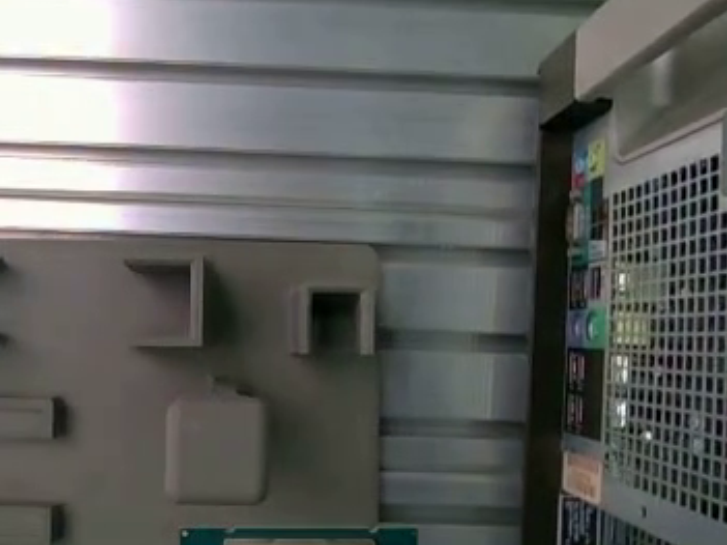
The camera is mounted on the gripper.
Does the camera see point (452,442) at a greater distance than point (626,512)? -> Yep
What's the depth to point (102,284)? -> 359 mm
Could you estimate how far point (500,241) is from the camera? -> 394 mm
